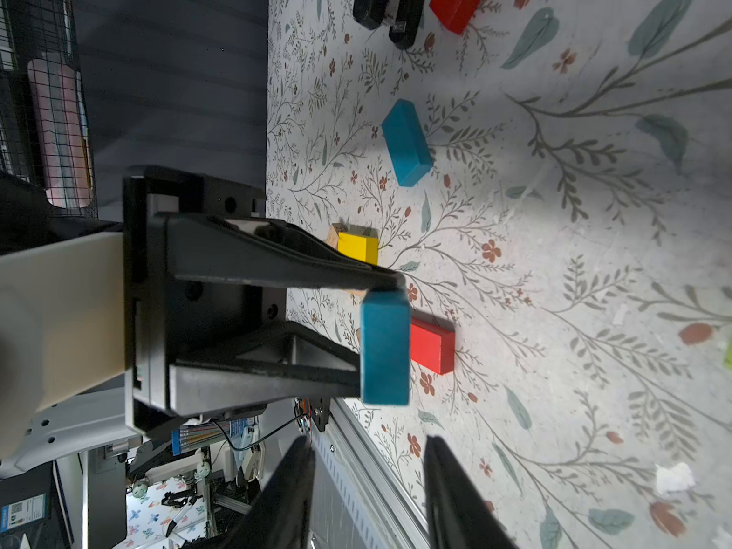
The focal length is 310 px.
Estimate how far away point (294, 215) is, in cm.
51.6
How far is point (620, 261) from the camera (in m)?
0.149
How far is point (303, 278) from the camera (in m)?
0.106
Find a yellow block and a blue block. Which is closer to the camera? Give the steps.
Yellow block: at (358, 247), depth ≈ 32.2 cm
Blue block: at (405, 138), depth ≈ 25.2 cm
Depths: 25.2 < 32.2
Closer: blue block
